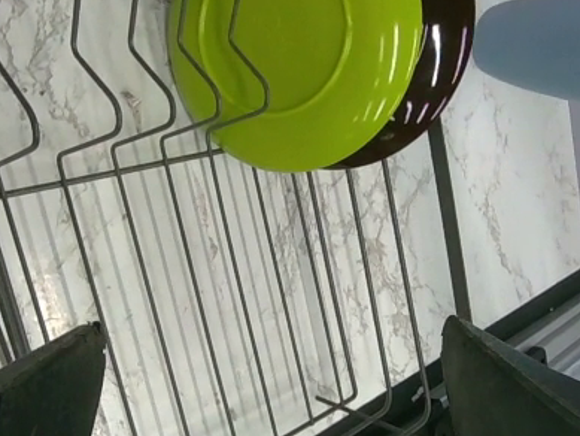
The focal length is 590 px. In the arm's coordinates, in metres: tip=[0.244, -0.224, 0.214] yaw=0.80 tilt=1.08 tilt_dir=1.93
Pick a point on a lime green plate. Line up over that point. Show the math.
Lime green plate: pixel (327, 26)
Where the gripper would land: (39, 312)
Gap right in the image ≈ 0.105 m
Gap up in the image ≈ 0.143 m
Image right, in the arm's axes = (cos(yaw), sin(yaw)) = (cos(0.80), sin(0.80)) = (0.697, 0.717)
Image up, in the arm's axes = (-sin(yaw), cos(yaw)) = (-0.717, 0.697)
Move = gap right × image right + gap up × image up = 0.105 × (0.697, 0.717) + 0.143 × (-0.717, 0.697) = (-0.029, 0.175) m
Target = tip + move = (0.244, -0.224) + (-0.029, 0.175) = (0.215, -0.049) m
Length of the move = √((-0.029)² + 0.175²) = 0.177 m
Lined up already (within 0.02 m)? 0.177 ≥ 0.02, so no
